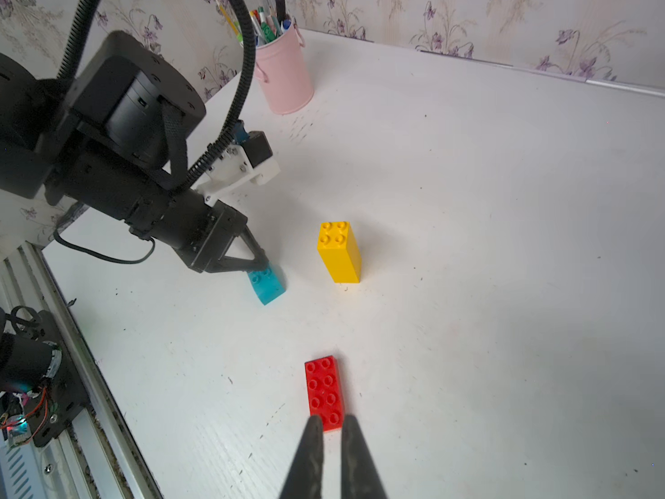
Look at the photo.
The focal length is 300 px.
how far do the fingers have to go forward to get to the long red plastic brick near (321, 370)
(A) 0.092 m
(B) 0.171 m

B

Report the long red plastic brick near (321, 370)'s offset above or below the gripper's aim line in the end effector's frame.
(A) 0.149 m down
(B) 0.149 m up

A

